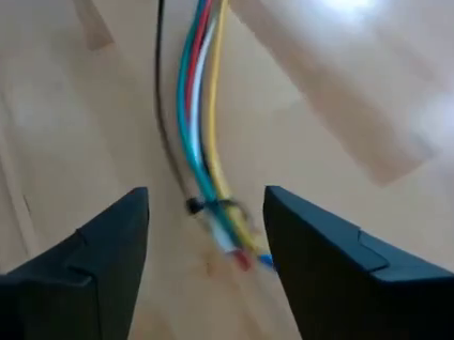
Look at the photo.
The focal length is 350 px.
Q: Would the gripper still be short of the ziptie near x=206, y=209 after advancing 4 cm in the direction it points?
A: Yes.
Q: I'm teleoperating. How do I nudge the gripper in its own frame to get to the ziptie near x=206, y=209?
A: 0.1 cm to the left / 4.0 cm down / 6.6 cm forward.
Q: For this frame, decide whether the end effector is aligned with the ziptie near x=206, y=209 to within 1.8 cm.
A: No.
